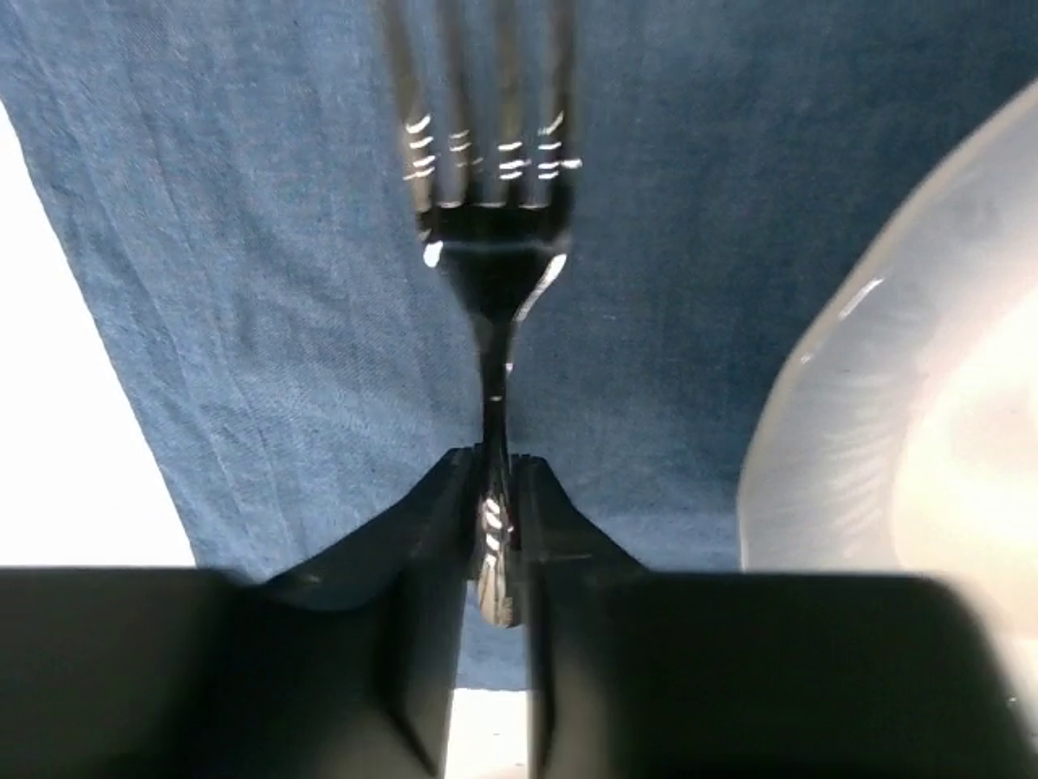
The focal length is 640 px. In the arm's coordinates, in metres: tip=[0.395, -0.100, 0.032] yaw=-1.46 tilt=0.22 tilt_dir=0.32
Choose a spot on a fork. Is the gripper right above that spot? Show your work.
Fork: pixel (498, 244)
Going straight down, the gripper lands at: (493, 466)
Error right in the picture ≈ 0.001 m
Error up in the picture ≈ 0.053 m
Picture right, in the arm's axes = (cos(yaw), sin(yaw)) = (cos(-1.46), sin(-1.46)) = (0.111, -0.994)
Picture up, in the arm's axes = (-sin(yaw), cos(yaw)) = (0.994, 0.111)
Move = error right × picture right + error up × picture up = 0.001 × (0.111, -0.994) + 0.053 × (0.994, 0.111) = (0.053, 0.005) m
New position = tip + move = (0.395, -0.100) + (0.053, 0.005) = (0.448, -0.095) m
Length of the move = √(0.053² + 0.005²) = 0.053 m
Lined up (within 0.02 m)? 0.053 ≥ 0.02, so no
